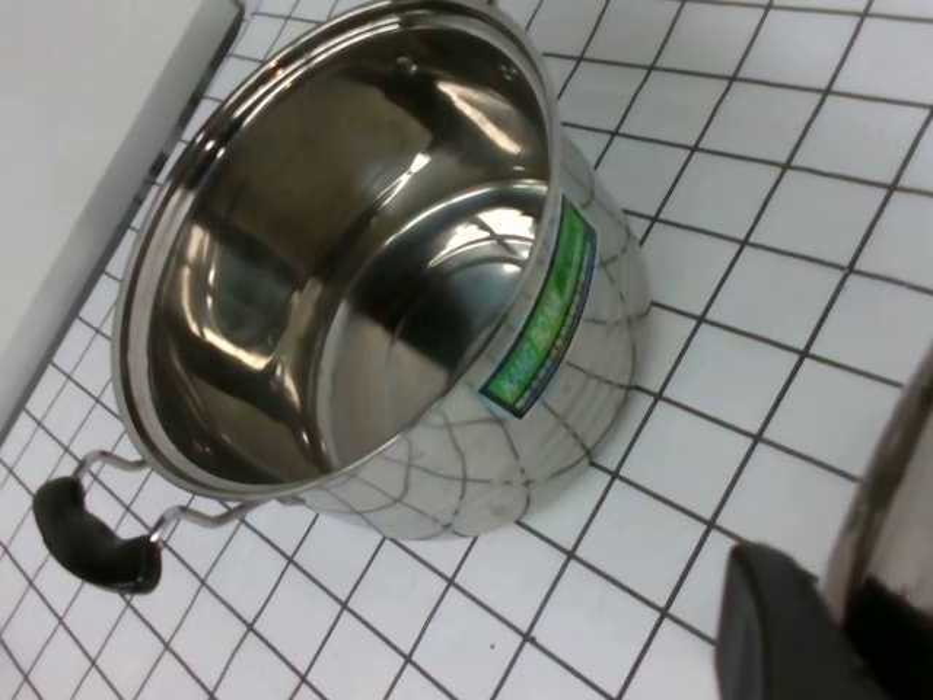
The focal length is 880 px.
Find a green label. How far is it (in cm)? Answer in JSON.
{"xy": [543, 314], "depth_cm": 31.6}
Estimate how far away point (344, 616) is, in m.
0.445
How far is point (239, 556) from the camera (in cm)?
49.7
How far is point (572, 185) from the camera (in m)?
0.335
